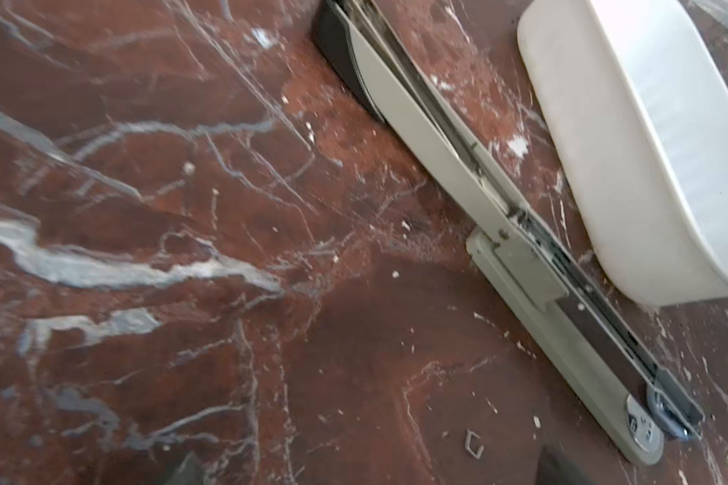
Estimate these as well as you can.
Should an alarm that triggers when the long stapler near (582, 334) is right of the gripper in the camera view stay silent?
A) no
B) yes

A

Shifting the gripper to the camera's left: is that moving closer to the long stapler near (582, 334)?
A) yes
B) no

B

